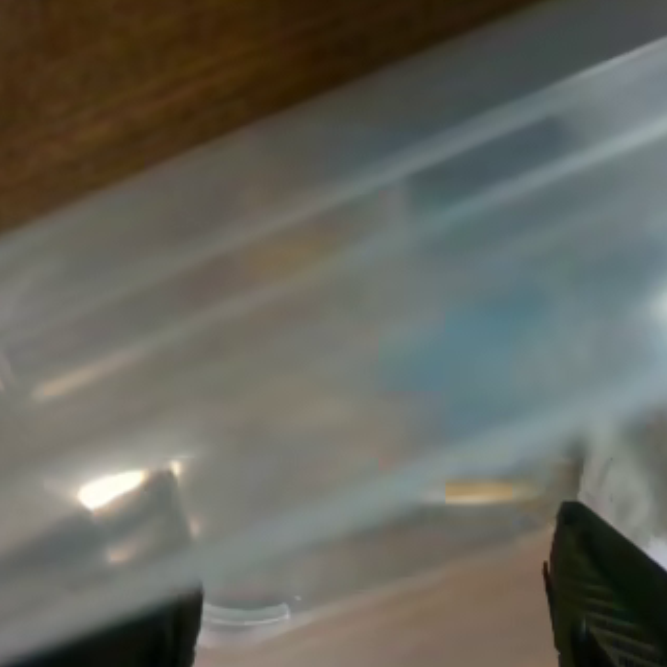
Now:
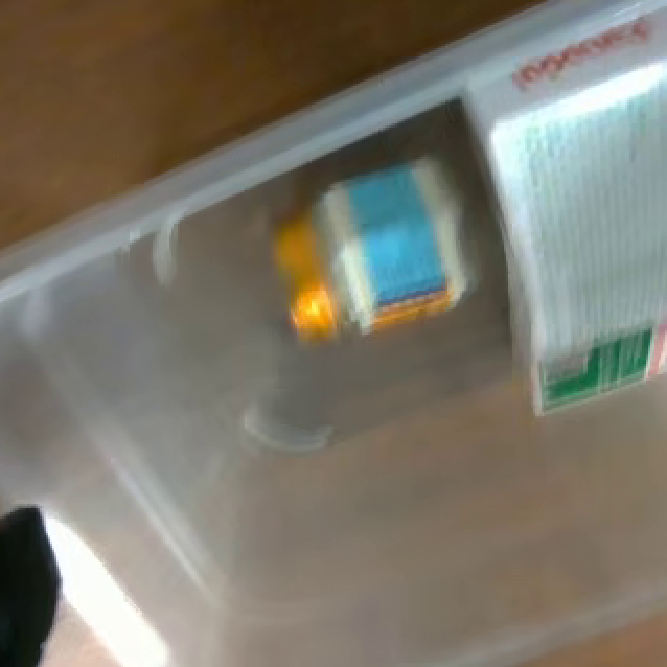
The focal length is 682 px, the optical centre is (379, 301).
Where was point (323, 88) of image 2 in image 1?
[268, 79]
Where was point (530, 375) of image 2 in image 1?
hidden
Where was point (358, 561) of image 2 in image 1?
out of view
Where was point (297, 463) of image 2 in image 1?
[239, 643]
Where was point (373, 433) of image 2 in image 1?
[353, 602]
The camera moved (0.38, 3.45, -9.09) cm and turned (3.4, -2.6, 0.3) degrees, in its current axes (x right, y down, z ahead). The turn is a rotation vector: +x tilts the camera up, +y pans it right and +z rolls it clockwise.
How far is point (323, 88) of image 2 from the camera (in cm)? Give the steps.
In image 1: (268, 79)
Lens distortion: small
With the camera's turn undone = (268, 79) rotated by (-3.4, 2.6, -0.3) degrees = (300, 125)
Disparity in y = 125 - 88 = 37 px
Pixels from centre = 125 - 301 = -176 px
Depth = (focal length * move down - pixels from centre * move ahead) / disparity = (682 * 3.45 - (-176) * (-9.09)) / 37 = (2352.9 - 1599.84) / 37 = 753.06 / 37 = 20.4 cm
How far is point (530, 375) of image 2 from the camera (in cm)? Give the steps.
In image 1: hidden, so can't triangulate
Estimated depth: about 20.8 cm
